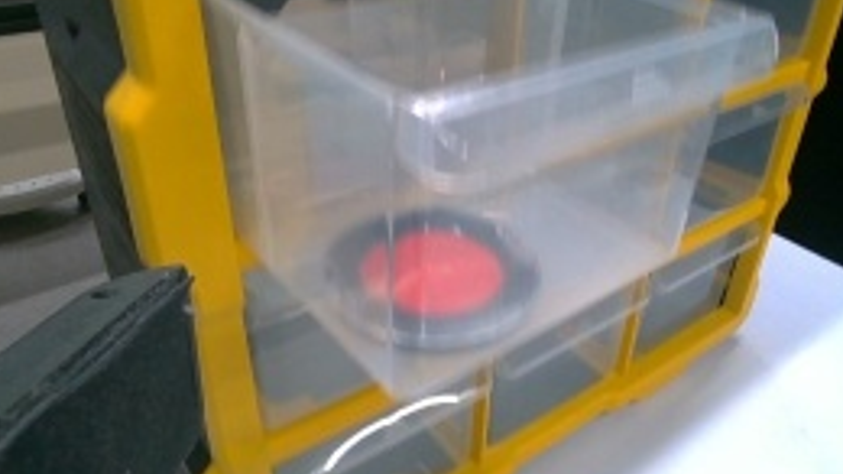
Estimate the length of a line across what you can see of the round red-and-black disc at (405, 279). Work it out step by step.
Actual size ≈ 5.5 cm
Opposite edges: (332, 279), (536, 279)
Size in the image = 536 − 332 = 204 px
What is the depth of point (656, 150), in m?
0.21
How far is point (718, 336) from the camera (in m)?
0.51
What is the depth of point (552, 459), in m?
0.43
